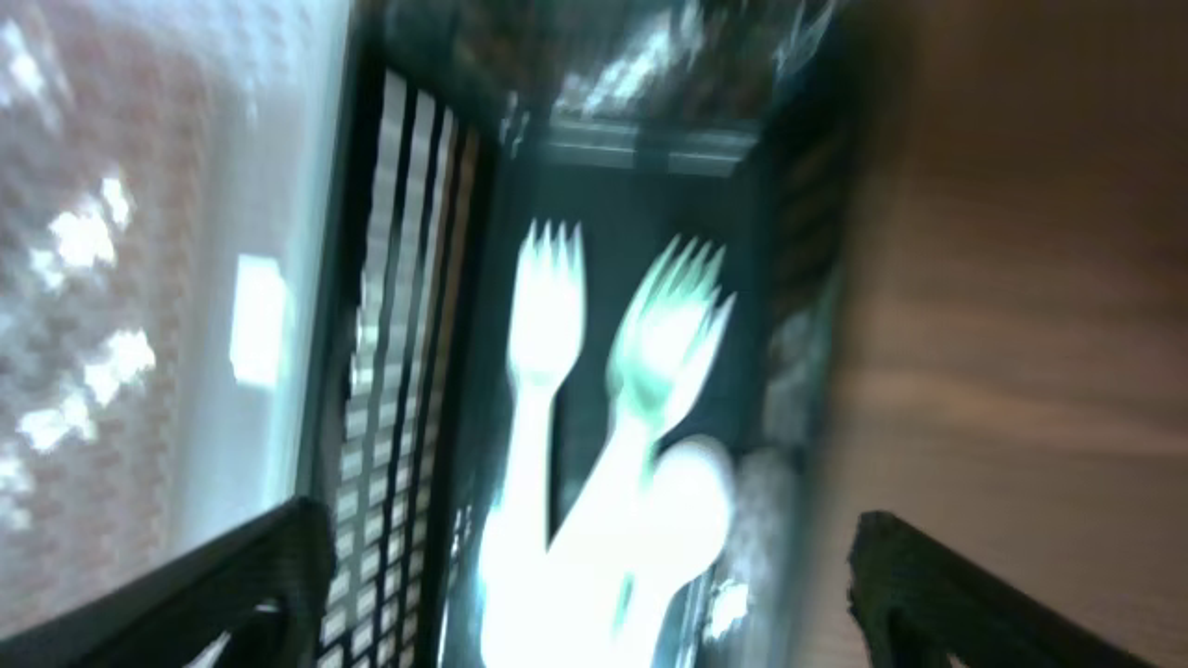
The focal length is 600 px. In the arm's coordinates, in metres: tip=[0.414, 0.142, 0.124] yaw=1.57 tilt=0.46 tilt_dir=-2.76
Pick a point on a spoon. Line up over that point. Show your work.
Spoon: at (676, 501)
Where the gripper would land: (654, 425)
Gap right in the image ≈ 0.009 m
Gap up in the image ≈ -0.027 m
Image right, in the arm's axes = (cos(yaw), sin(yaw)) = (cos(1.57), sin(1.57)) = (0.001, 1.000)
Image up, in the arm's axes = (-sin(yaw), cos(yaw)) = (-1.000, 0.001)
Move = gap right × image right + gap up × image up = 0.009 × (0.001, 1.000) + (-0.027) × (-1.000, 0.001) = (0.027, 0.009) m
New position = tip + move = (0.414, 0.142) + (0.027, 0.009) = (0.441, 0.151) m
Length of the move = √(0.027² + 0.009²) = 0.028 m
Lined up already (within 0.02 m)? 0.028 ≥ 0.02, so no
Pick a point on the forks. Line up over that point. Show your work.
Forks: at (541, 318)
Where the gripper would land: (654, 425)
Gap right in the image ≈ -0.042 m
Gap up in the image ≈ 0.040 m
Image right, in the arm's axes = (cos(yaw), sin(yaw)) = (cos(1.57), sin(1.57)) = (0.001, 1.000)
Image up, in the arm's axes = (-sin(yaw), cos(yaw)) = (-1.000, 0.001)
Move = gap right × image right + gap up × image up = -0.042 × (0.001, 1.000) + 0.040 × (-1.000, 0.001) = (-0.040, -0.042) m
New position = tip + move = (0.414, 0.142) + (-0.040, -0.042) = (0.374, 0.100) m
Length of the move = √((-0.040)² + (-0.042)²) = 0.058 m
Lined up already (within 0.02 m)? 0.058 ≥ 0.02, so no
